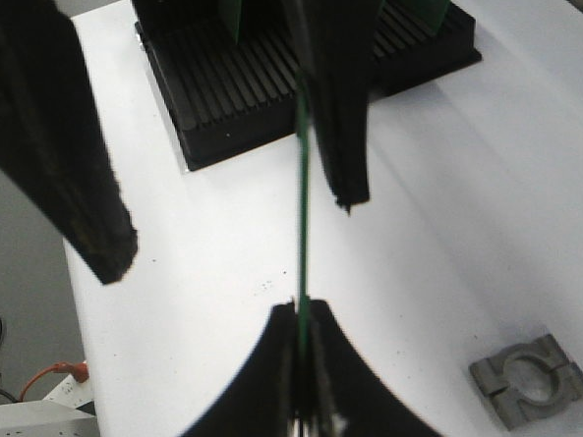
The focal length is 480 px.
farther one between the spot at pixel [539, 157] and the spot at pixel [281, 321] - The spot at pixel [539, 157]
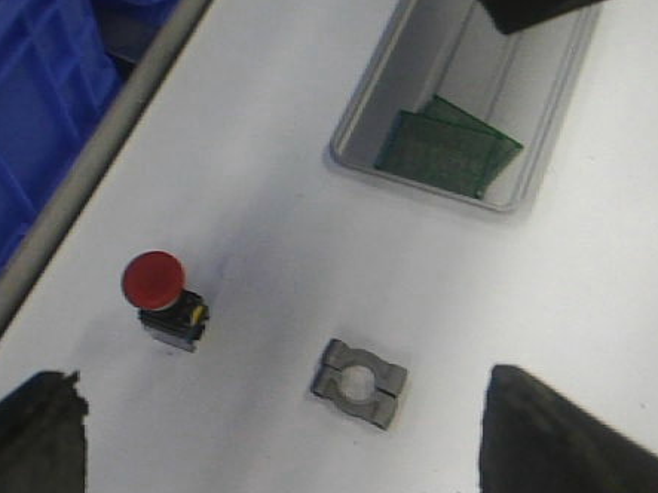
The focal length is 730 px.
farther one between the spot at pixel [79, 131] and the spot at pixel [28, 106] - The spot at pixel [79, 131]
